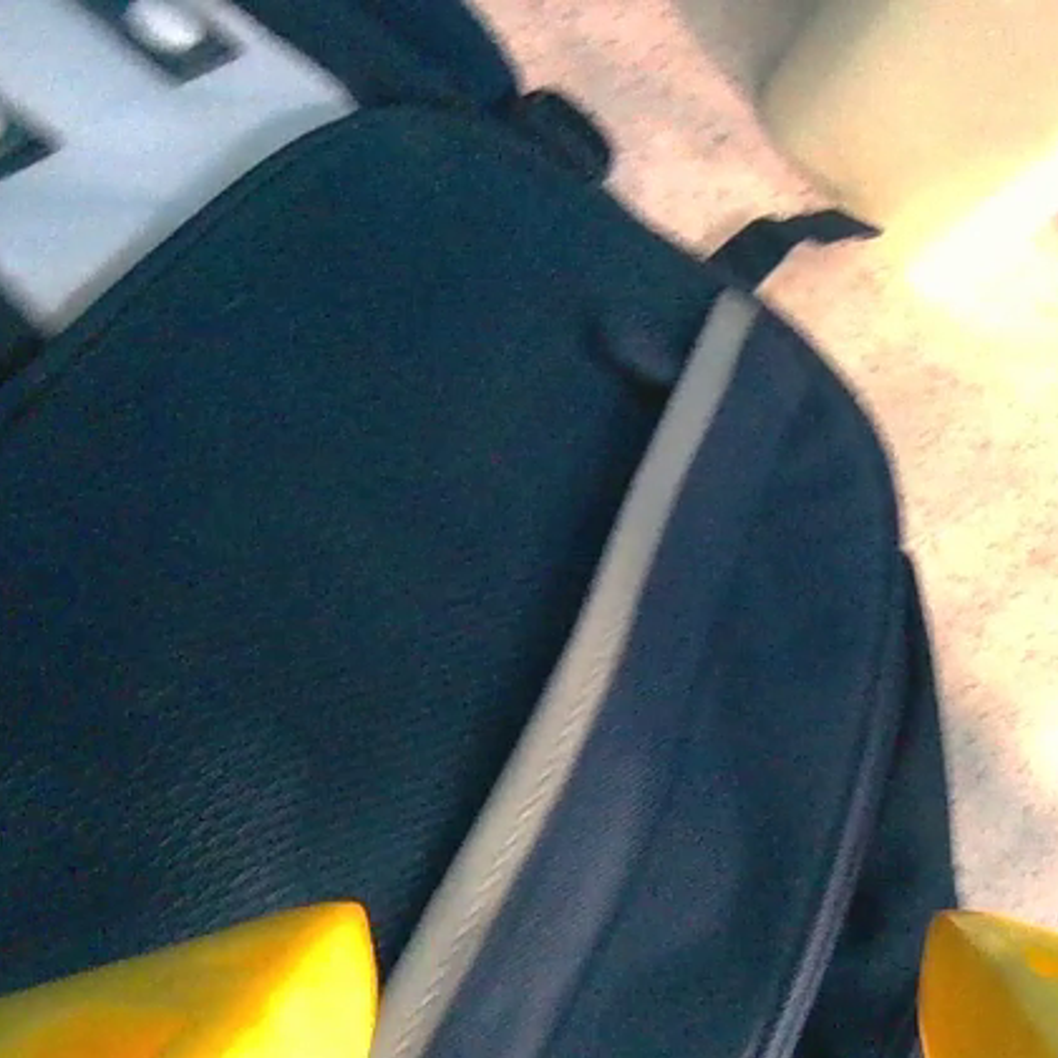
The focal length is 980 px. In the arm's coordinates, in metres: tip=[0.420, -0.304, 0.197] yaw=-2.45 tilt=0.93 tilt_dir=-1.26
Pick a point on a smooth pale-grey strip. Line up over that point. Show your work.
Smooth pale-grey strip: at (449, 933)
Where the gripper would land: (432, 968)
Offset right in the picture ≈ 0.002 m
Offset up in the picture ≈ 0.005 m
Picture right, in the arm's axes = (cos(yaw), sin(yaw)) = (cos(-2.45), sin(-2.45)) = (-0.770, -0.638)
Picture up, in the arm's axes = (-sin(yaw), cos(yaw)) = (0.638, -0.770)
Move = offset right × picture right + offset up × picture up = 0.002 × (-0.770, -0.638) + 0.005 × (0.638, -0.770) = (0.002, -0.005) m
Goal = tip + move = (0.420, -0.304) + (0.002, -0.005) = (0.422, -0.309) m
Distance to move = √(0.002² + (-0.005)²) = 0.005 m
Already lined up (within 0.02 m)? 0.005 < 0.02, so yes
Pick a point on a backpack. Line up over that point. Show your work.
Backpack: at (333, 517)
Where the gripper would land: (432, 968)
Offset right in the picture ≈ -0.024 m
Offset up in the picture ≈ 0.077 m
Picture right, in the arm's axes = (cos(yaw), sin(yaw)) = (cos(-2.45), sin(-2.45)) = (-0.770, -0.638)
Picture up, in the arm's axes = (-sin(yaw), cos(yaw)) = (0.638, -0.770)
Move = offset right × picture right + offset up × picture up = -0.024 × (-0.770, -0.638) + 0.077 × (0.638, -0.770) = (0.068, -0.044) m
Goal = tip + move = (0.420, -0.304) + (0.068, -0.044) = (0.488, -0.348) m
Distance to move = √(0.068² + (-0.044)²) = 0.081 m
Already lined up (within 0.02 m)? 0.081 ≥ 0.02, so no
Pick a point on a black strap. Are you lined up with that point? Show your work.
Black strap: at (759, 250)
Where the gripper would land: (432, 968)
Offset right in the picture ≈ 0.128 m
Offset up in the picture ≈ 0.261 m
Picture right, in the arm's axes = (cos(yaw), sin(yaw)) = (cos(-2.45), sin(-2.45)) = (-0.770, -0.638)
Picture up, in the arm's axes = (-sin(yaw), cos(yaw)) = (0.638, -0.770)
Move = offset right × picture right + offset up × picture up = 0.128 × (-0.770, -0.638) + 0.261 × (0.638, -0.770) = (0.068, -0.283) m
Goal = tip + move = (0.420, -0.304) + (0.068, -0.283) = (0.488, -0.587) m
Distance to move = √(0.068² + (-0.283)²) = 0.291 m
Lined up (within 0.02 m)? 0.291 ≥ 0.02, so no
